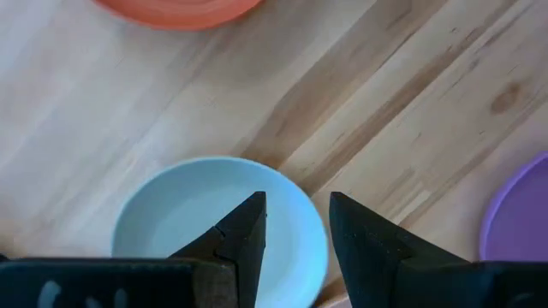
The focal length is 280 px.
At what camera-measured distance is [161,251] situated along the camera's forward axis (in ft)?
0.893

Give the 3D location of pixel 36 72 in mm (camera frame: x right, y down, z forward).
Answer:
(-201, -71, 230)

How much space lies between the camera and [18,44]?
22.4 centimetres

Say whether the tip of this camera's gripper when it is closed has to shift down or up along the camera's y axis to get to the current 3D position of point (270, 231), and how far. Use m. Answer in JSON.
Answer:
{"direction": "down", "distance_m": 0.056}

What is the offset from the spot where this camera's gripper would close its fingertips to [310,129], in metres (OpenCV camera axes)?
(0.022, -0.044, 0.148)

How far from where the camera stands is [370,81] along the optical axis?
0.824 ft

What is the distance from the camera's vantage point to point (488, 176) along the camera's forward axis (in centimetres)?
28.2

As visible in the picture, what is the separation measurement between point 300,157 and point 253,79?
8.4 cm

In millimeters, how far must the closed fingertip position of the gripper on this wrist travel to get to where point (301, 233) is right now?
173

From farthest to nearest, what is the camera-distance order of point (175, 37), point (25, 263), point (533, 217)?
point (533, 217) > point (175, 37) > point (25, 263)

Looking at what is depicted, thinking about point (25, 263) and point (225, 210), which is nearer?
point (25, 263)

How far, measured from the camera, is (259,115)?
251mm

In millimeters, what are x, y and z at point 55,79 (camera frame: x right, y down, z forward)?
(-187, -66, 232)

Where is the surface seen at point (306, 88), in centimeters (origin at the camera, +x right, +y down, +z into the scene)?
(2.8, -6.1, 24.9)

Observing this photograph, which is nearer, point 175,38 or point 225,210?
point 175,38

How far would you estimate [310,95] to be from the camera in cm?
25.0

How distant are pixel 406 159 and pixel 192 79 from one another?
0.215m

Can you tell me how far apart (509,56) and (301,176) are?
223mm

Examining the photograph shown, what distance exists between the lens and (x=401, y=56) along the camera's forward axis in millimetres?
248

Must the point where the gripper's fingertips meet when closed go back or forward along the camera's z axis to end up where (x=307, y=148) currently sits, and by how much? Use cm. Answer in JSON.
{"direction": "forward", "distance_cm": 15.2}

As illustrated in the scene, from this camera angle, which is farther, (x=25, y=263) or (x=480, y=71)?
(x=480, y=71)

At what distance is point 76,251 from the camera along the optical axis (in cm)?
27.0

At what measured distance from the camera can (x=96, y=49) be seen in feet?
0.751

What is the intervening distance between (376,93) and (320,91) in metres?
0.052

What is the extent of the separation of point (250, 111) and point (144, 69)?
0.318 ft

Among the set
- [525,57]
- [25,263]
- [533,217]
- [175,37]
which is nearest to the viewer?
[25,263]
